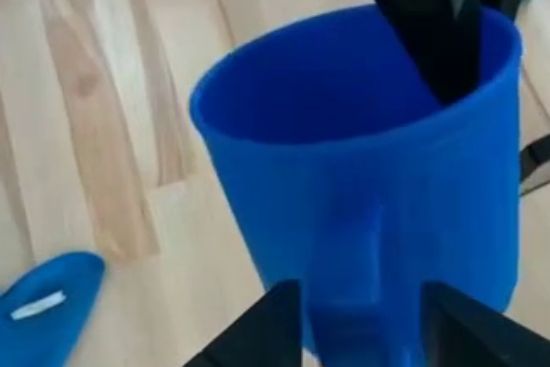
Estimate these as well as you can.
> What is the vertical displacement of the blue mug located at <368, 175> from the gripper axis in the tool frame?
Offset is 23 mm up.
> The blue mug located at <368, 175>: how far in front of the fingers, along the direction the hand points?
The blue mug located at <368, 175>: 12 mm.
